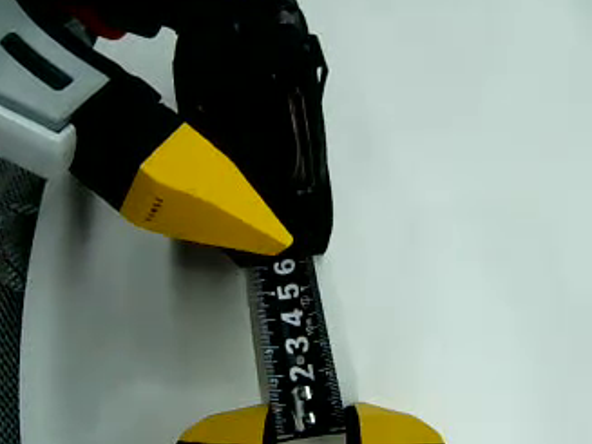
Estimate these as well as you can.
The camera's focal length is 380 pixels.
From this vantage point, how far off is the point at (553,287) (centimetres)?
13.4 cm
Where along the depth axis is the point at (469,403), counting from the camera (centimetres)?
11.9 cm
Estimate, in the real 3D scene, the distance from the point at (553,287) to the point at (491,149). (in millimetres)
73 mm
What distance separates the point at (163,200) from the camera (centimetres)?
10.1 cm
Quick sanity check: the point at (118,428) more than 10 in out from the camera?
no
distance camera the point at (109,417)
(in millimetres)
128 mm
